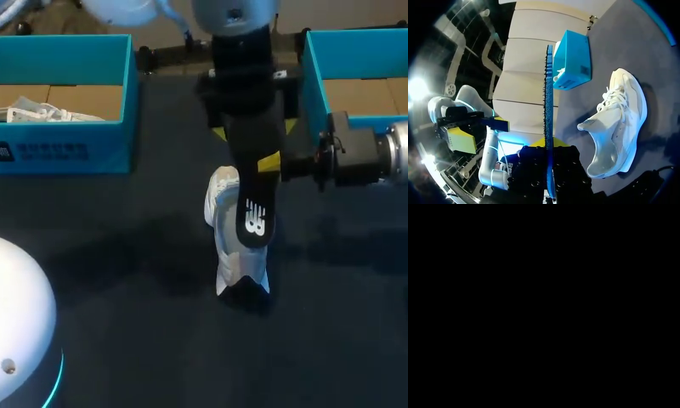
Comparing the shoe at (616, 127) with the spot at (490, 94), the nearer to the camera is the shoe at (616, 127).
Seen from the camera, the spot at (613, 119) lies at a depth of 12 cm.
Measured point to point, the shoe at (616, 127) and the spot at (529, 91) are 169 cm apart.
Compared with the spot at (483, 121), the spot at (529, 91) is farther from the lens by 155 cm.
